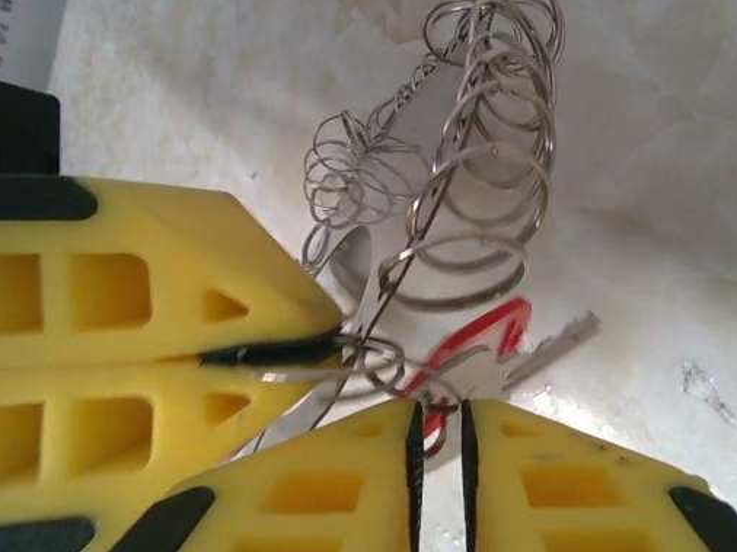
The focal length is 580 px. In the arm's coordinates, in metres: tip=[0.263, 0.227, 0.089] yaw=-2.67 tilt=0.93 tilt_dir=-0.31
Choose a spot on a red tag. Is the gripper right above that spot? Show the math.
Red tag: at (500, 328)
Where the gripper would land: (647, 379)
Offset right in the image ≈ -0.046 m
Offset up in the image ≈ 0.011 m
Image right, in the arm's axes = (cos(yaw), sin(yaw)) = (cos(-2.67), sin(-2.67)) = (-0.891, -0.454)
Image up, in the arm's axes = (-sin(yaw), cos(yaw)) = (0.454, -0.891)
Move = offset right × image right + offset up × image up = -0.046 × (-0.891, -0.454) + 0.011 × (0.454, -0.891) = (0.046, 0.011) m
New position = tip + move = (0.263, 0.227) + (0.046, 0.011) = (0.309, 0.238) m
Length of the move = √(0.046² + 0.011²) = 0.047 m
Lined up (within 0.02 m)? 0.047 ≥ 0.02, so no
